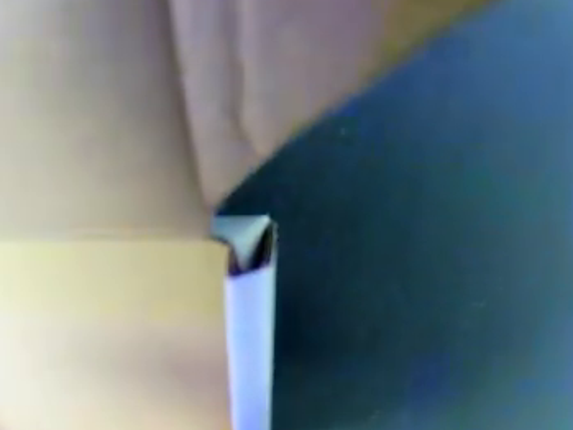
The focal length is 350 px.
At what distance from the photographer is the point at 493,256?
11.1 centimetres

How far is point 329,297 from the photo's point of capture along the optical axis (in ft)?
0.373

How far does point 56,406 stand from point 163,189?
10.3cm

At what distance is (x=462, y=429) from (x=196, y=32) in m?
0.182

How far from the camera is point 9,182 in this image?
104mm

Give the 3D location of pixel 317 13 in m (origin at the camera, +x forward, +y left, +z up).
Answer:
(0.101, -0.012, 0.068)

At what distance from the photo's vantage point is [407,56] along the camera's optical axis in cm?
11.2

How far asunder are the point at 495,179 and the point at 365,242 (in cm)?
5.7

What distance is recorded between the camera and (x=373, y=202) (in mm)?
113

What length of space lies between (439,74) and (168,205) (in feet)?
0.348

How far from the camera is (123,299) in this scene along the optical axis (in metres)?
0.101

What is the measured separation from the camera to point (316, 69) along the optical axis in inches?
4.09

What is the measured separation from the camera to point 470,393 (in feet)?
0.364

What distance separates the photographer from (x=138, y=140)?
10.4cm

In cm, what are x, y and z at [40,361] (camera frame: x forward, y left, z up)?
(10.3, 10.0, -5.4)

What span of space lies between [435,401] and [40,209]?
6.61 inches

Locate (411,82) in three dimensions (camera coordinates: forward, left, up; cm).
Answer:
(11.2, -4.5, 4.9)

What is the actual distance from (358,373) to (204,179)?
0.282 ft
